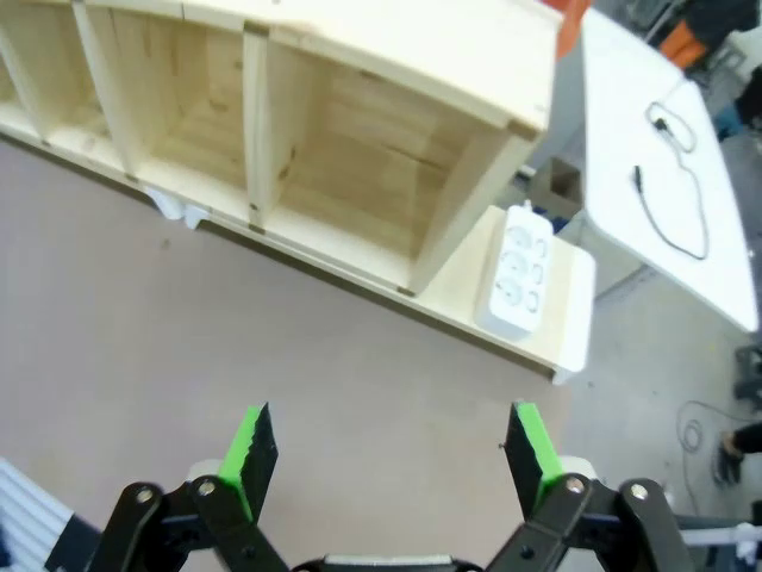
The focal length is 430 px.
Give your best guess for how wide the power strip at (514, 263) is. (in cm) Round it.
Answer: roughly 8 cm
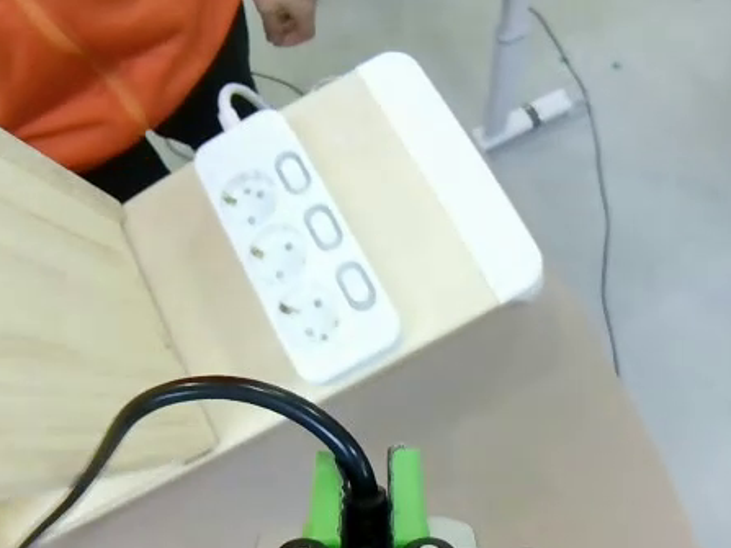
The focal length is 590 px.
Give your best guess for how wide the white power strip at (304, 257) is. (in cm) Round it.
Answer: roughly 7 cm
